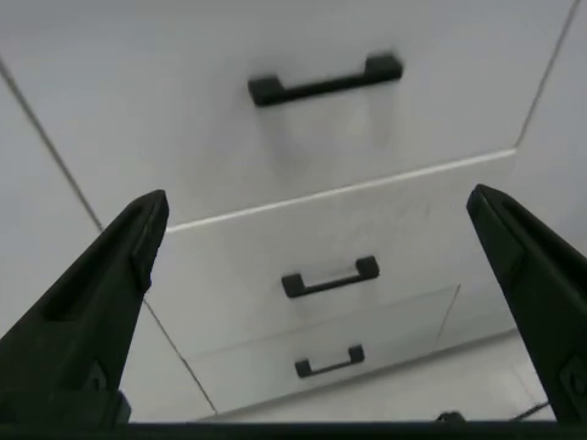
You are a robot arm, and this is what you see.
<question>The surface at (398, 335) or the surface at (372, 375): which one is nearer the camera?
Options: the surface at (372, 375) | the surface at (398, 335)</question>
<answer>the surface at (398, 335)</answer>
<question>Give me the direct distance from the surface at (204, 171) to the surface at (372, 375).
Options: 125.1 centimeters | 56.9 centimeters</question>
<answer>56.9 centimeters</answer>
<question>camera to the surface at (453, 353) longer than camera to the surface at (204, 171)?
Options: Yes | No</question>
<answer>Yes</answer>
